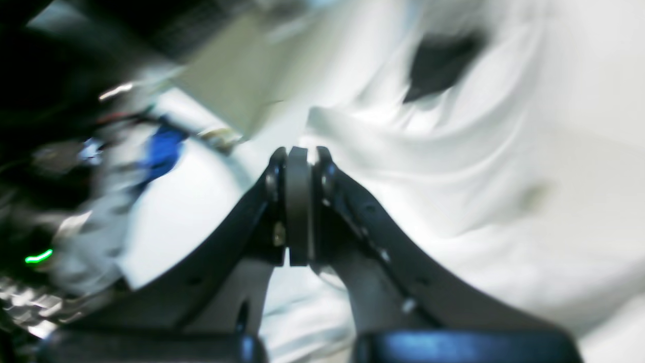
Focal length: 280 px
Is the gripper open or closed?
The gripper appears to be closed, or very nearly so, as its fingertips are close together.

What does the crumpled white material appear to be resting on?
The crumpled white material appears to be resting on a pale, flat surface.

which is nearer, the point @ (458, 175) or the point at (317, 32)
point @ (458, 175)

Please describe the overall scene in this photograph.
A black gripper extends from the bottom of the frame over crumpled white material that resembles fabric, lying on a pale surface. The background is blurred, with dark and grey shapes, a blue patch and a small green light on the left. A tan, box-like shape and a black patch are visible toward the top.

